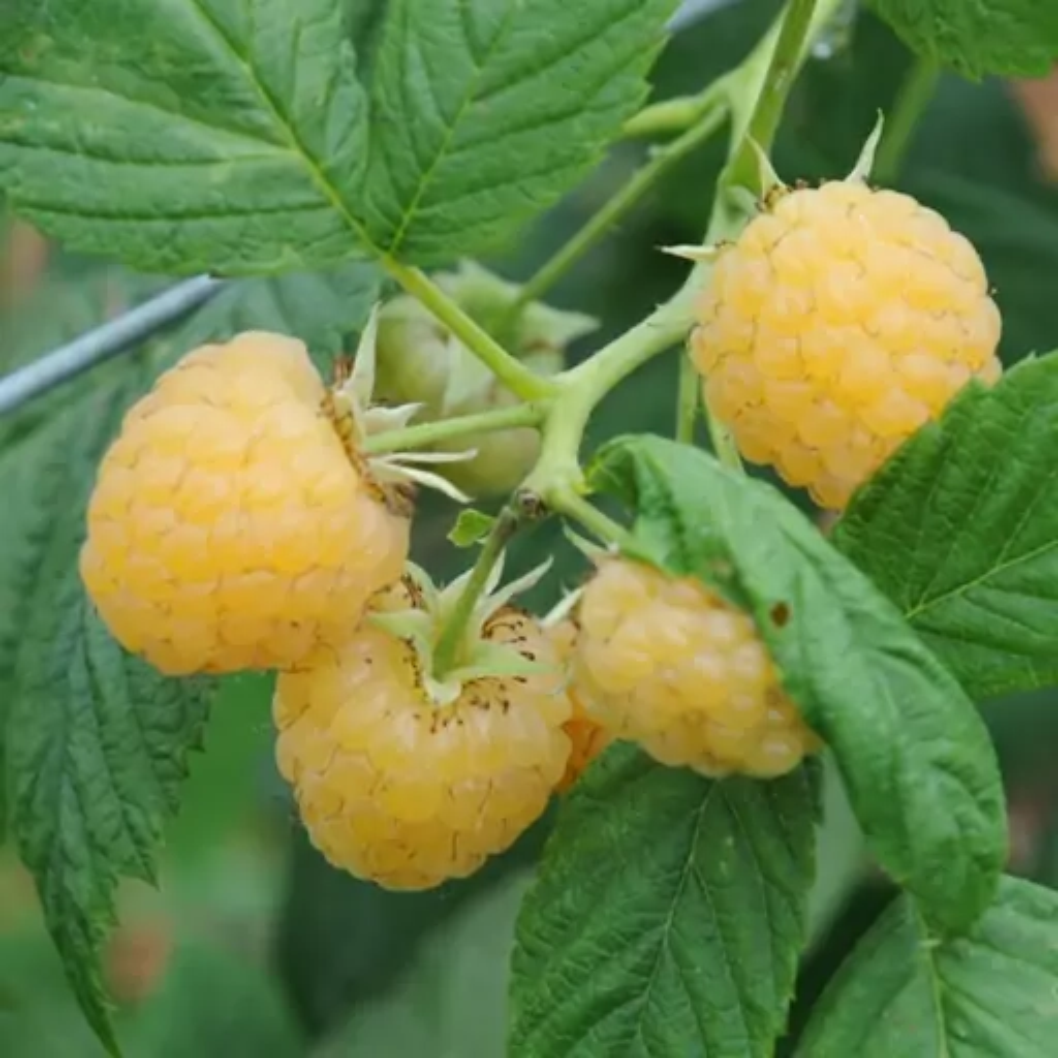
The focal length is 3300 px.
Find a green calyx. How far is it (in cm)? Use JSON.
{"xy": [447, 608], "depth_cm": 19.8}
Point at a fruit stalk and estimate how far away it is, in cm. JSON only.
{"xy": [629, 193], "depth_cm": 24.4}
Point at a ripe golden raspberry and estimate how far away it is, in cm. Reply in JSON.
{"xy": [234, 515], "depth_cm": 18.6}
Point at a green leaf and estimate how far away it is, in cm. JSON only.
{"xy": [833, 668], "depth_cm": 17.9}
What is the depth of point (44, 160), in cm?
20.9
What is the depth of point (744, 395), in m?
0.189
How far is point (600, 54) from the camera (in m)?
0.202
